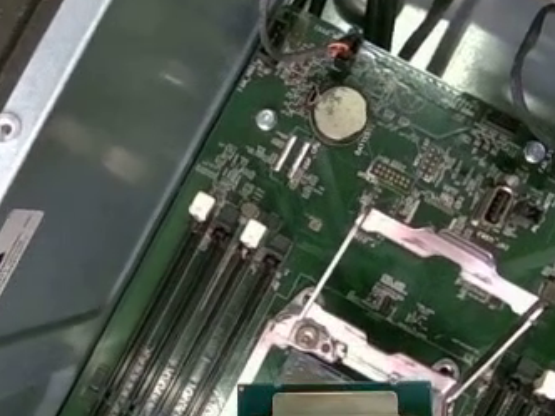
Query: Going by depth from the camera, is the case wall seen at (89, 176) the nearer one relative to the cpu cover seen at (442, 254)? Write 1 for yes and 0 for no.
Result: 1
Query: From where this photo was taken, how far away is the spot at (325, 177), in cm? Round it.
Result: The camera is 25 cm from the spot at (325, 177).
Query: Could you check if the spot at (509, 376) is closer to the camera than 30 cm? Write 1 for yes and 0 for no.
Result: 1
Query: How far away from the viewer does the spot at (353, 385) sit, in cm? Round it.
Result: About 16 cm from the camera.
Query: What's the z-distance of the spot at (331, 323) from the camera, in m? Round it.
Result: I'd estimate 0.23 m.
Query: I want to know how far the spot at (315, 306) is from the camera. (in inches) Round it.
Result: About 9 in.
